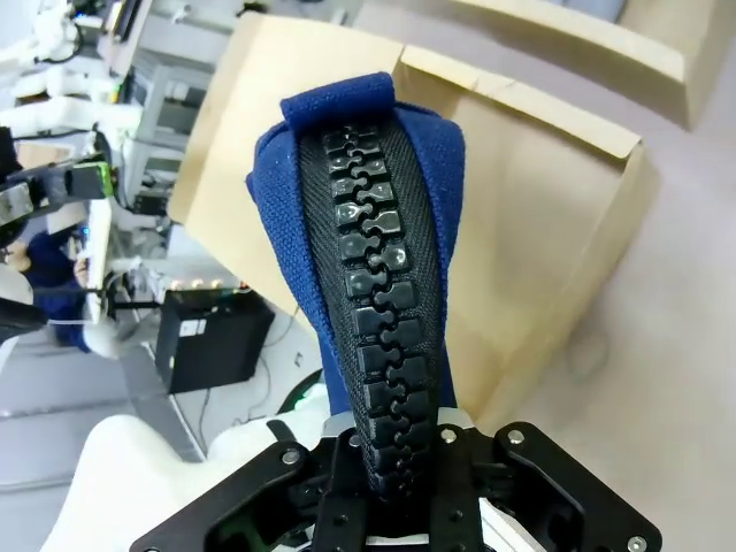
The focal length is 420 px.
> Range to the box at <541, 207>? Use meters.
0.295 meters
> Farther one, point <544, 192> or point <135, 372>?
Point <135, 372>
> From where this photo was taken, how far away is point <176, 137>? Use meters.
1.590 meters
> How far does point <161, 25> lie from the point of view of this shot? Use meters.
1.628 meters
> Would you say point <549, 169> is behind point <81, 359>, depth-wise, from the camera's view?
No
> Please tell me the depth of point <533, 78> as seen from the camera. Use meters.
0.292 meters
